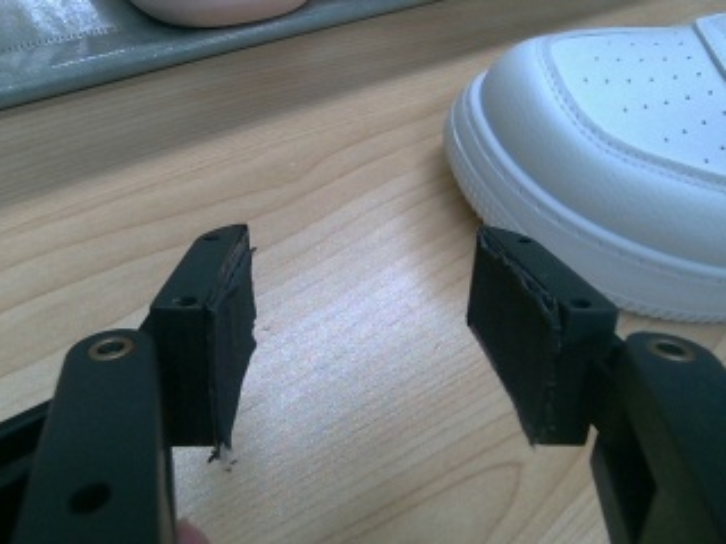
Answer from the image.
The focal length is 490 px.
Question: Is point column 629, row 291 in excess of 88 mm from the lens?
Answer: yes

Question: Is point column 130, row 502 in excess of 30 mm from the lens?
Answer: yes

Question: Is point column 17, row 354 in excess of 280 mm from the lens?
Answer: no

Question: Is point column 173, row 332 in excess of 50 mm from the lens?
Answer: yes

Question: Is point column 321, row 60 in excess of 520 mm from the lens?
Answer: no

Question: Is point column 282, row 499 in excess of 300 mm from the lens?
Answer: no

